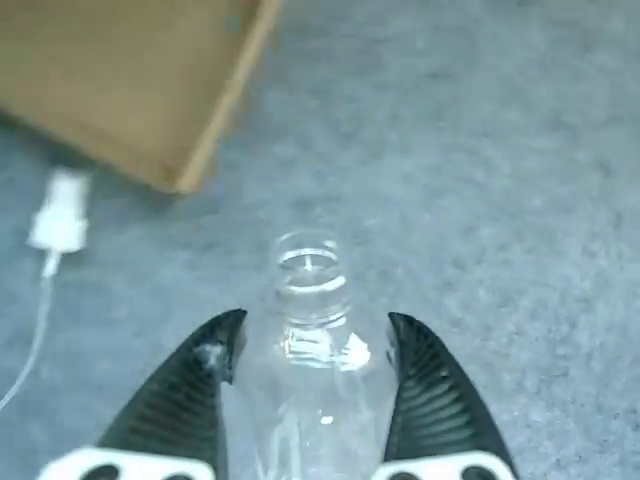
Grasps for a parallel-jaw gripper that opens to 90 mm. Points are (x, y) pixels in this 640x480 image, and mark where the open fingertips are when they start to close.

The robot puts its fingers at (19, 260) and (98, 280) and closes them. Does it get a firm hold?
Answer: No

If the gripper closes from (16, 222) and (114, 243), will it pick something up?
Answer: Yes

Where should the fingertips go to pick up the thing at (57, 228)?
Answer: [[28, 199], [110, 218]]

